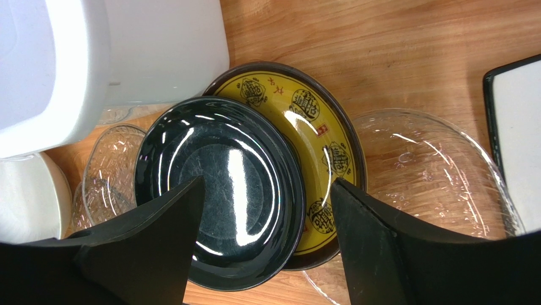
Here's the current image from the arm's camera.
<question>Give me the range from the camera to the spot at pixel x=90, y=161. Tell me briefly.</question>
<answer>About 35.9 centimetres from the camera.</answer>
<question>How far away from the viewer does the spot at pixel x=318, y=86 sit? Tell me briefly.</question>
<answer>Looks like 16.8 centimetres.</answer>
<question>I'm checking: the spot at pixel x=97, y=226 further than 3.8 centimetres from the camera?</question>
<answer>Yes.</answer>
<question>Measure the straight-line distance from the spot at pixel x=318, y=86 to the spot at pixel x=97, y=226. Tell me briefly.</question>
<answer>roughly 13.5 centimetres</answer>
